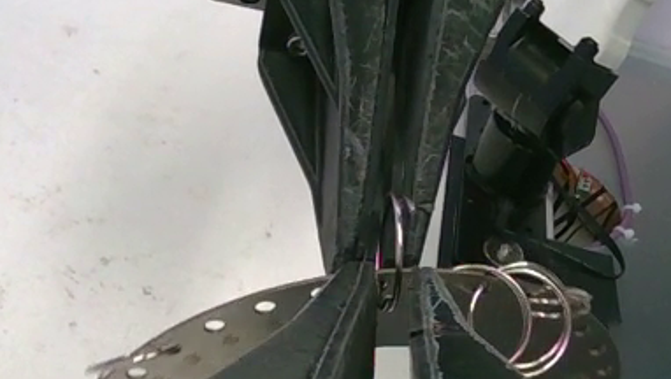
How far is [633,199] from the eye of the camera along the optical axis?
0.621 meters

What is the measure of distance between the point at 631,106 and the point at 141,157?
0.462 m

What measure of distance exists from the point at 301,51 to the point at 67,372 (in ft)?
0.985

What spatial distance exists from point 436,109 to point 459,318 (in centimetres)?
5.5

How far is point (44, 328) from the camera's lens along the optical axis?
0.444m

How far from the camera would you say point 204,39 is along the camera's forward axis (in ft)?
2.158

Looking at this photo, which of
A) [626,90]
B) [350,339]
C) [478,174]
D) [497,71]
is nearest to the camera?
[350,339]

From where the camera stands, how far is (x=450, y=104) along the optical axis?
0.505 feet

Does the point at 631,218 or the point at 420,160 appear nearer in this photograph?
the point at 420,160

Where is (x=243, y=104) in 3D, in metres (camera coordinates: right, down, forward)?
(-0.070, -0.067, 0.610)

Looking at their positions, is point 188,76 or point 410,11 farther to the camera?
point 188,76

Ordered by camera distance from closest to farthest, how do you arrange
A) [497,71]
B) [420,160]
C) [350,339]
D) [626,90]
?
[350,339], [420,160], [497,71], [626,90]

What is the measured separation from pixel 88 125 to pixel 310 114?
0.411 meters

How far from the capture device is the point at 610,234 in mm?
582

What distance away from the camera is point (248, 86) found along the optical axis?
625 millimetres

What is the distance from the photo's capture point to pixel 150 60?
2.048 feet

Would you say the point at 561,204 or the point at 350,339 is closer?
the point at 350,339

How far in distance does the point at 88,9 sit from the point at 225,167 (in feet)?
0.674

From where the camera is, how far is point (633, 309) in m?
0.534

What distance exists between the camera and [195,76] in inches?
24.47

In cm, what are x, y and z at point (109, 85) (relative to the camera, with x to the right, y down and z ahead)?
(-16.8, -7.9, 59.4)

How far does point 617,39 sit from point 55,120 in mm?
389

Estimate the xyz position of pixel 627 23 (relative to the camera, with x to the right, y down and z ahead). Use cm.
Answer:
(18.6, -10.6, 46.6)
